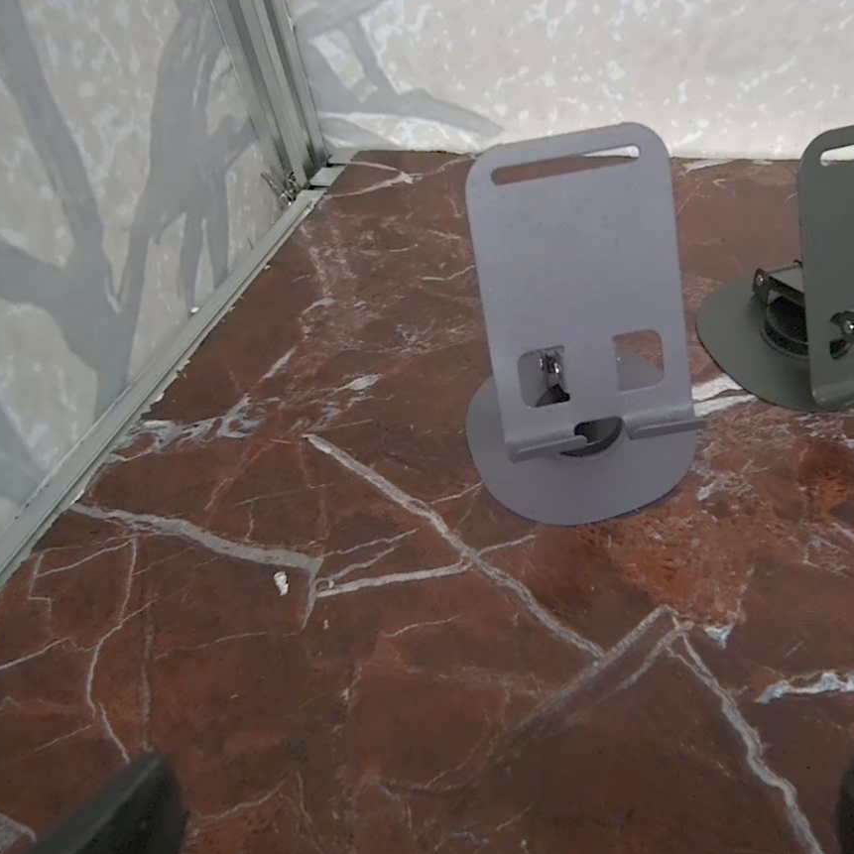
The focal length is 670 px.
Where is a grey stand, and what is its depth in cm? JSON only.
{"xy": [582, 419], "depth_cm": 19.9}
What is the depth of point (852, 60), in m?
0.37
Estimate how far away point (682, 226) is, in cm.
33.9
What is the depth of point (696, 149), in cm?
42.6
